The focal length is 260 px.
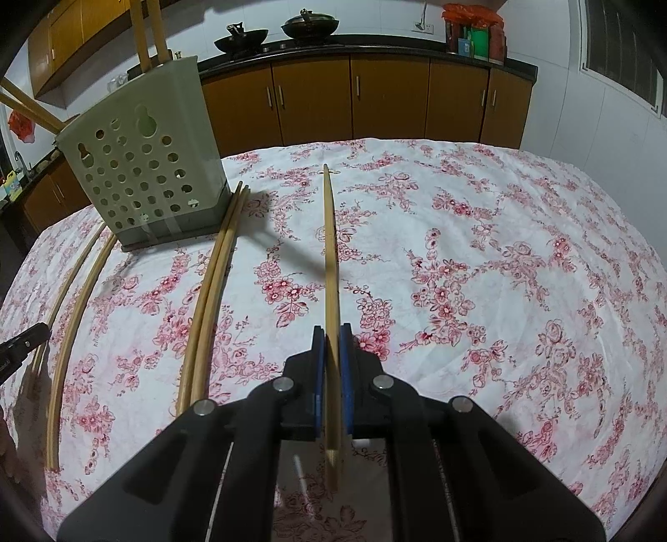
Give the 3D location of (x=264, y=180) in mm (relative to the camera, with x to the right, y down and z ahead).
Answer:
(-70, -94, 247)

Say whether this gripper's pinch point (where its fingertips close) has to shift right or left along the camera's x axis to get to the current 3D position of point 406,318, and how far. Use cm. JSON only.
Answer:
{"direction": "right", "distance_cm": 4.0}

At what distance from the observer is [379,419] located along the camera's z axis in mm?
63

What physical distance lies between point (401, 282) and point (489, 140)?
5.456 ft

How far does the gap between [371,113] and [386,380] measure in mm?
1384

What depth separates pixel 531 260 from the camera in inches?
6.16

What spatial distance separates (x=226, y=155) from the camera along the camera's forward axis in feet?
4.06

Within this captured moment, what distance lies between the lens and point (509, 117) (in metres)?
1.09

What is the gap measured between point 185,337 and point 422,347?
137 millimetres

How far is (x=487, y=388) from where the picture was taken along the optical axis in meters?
0.10

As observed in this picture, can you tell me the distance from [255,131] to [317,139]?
1.098 feet

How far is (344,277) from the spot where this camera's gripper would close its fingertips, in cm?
4.5

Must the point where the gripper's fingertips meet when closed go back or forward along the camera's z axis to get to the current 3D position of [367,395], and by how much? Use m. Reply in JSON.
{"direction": "back", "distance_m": 0.057}

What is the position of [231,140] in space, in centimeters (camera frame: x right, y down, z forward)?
(-54.0, -70.9, 117.9)

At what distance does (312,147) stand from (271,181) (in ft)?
0.28

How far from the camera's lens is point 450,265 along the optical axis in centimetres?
16.0

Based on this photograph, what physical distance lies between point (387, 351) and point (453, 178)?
0.677ft

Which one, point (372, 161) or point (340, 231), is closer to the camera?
point (340, 231)

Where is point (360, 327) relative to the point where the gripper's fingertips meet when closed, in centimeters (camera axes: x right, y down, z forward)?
(1.4, -0.7, 0.6)

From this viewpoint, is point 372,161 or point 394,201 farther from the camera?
point 372,161

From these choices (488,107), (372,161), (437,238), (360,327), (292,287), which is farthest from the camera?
(488,107)

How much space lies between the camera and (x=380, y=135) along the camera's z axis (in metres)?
1.24

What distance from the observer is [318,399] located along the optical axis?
0.231ft

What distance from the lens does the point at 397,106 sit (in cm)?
110.8

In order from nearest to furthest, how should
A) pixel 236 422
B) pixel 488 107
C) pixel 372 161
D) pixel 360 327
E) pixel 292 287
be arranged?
pixel 236 422 < pixel 360 327 < pixel 292 287 < pixel 372 161 < pixel 488 107

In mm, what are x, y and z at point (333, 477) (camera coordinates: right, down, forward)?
(1, 89, 84)

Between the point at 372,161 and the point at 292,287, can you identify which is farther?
the point at 372,161
